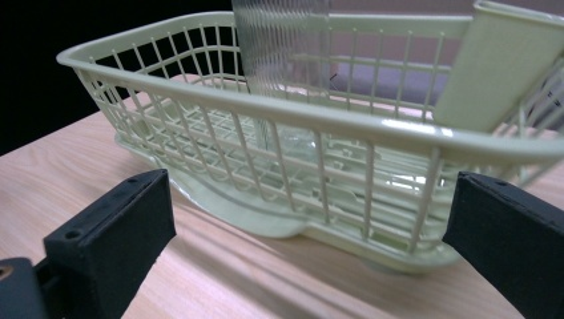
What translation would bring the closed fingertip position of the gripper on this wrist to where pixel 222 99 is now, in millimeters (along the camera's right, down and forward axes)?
(-48, -47, 80)

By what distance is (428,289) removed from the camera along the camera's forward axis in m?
0.218

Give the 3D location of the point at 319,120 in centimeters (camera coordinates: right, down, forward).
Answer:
(2.1, -2.1, 15.9)

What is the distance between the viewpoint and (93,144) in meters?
0.437

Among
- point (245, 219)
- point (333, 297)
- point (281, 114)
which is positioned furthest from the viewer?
point (245, 219)

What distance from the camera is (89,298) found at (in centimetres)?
5.8

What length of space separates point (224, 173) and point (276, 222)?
0.077m

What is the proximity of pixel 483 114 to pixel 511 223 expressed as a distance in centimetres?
27.2

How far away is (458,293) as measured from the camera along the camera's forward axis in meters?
0.214

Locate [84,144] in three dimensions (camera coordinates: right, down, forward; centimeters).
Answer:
(-30.2, -2.3, 44.0)

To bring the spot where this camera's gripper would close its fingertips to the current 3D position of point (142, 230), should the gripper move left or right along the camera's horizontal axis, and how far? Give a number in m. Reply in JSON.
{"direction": "left", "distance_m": 0.045}

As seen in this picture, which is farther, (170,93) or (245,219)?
(245,219)

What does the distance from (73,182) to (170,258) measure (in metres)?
0.205

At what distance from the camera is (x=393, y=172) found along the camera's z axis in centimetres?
30.0

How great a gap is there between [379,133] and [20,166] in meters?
0.496

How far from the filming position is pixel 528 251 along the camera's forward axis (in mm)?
66

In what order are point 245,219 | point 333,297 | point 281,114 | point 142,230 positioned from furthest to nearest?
point 245,219 → point 333,297 → point 281,114 → point 142,230

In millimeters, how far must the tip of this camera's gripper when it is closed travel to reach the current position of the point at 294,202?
137

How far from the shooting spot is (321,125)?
0.161 meters

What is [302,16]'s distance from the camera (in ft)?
0.738

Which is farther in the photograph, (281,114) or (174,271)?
(174,271)

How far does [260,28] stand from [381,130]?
5.42 inches

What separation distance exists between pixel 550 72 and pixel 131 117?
399 millimetres

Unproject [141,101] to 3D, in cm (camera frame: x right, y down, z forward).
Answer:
(-26.8, -11.0, 55.2)

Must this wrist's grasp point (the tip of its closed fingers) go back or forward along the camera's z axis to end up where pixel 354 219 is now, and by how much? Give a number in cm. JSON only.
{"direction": "forward", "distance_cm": 10.8}

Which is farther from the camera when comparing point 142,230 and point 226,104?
point 226,104

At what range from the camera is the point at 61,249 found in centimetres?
5.5
